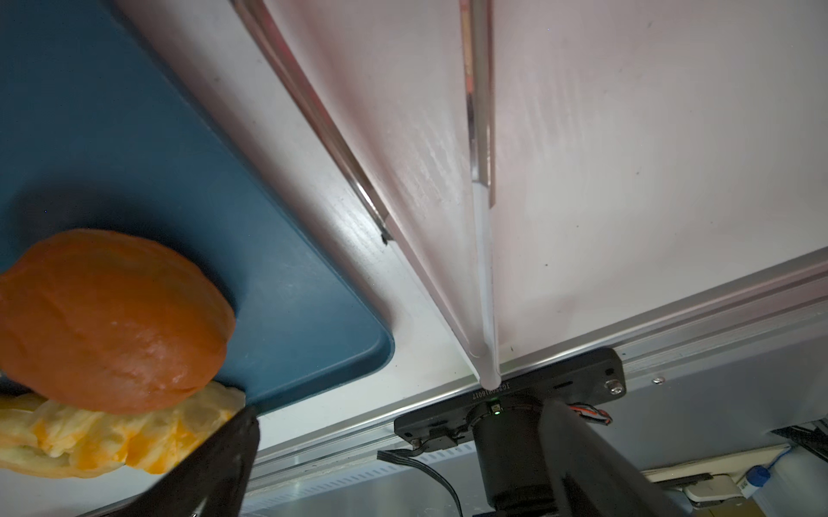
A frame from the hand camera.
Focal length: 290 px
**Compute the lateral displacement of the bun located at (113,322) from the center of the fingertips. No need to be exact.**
11 centimeters to the left to line up with the bun located at (113,322).

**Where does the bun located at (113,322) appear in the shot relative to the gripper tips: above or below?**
In the shot, the bun located at (113,322) is above the gripper tips.

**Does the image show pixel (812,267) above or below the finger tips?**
Pixel (812,267) appears above the finger tips in the image.

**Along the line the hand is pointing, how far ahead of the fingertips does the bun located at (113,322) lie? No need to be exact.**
3 centimeters or so.

